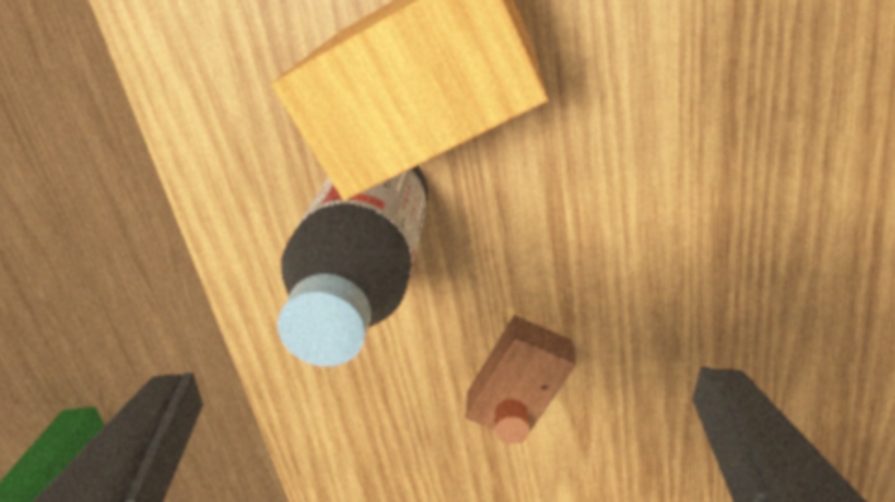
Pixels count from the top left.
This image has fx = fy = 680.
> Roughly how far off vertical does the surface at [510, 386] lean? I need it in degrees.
90°.
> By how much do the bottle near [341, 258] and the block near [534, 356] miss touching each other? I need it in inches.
3 inches.
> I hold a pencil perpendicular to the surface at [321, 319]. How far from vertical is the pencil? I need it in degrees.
0°.
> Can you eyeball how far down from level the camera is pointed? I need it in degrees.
64°.
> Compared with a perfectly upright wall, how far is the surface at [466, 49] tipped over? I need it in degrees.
90°.
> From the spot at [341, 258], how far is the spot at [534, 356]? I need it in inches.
6 inches.
